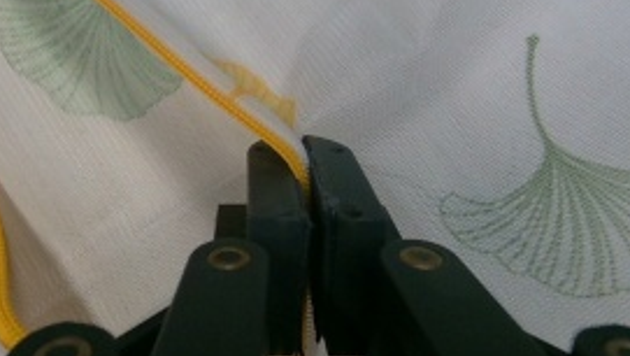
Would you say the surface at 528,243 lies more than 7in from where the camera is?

no

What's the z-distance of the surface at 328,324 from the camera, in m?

0.08m

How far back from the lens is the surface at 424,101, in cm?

12cm

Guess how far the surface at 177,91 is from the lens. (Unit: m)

0.10m

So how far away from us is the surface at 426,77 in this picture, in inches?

5in

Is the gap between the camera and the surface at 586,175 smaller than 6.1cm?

no

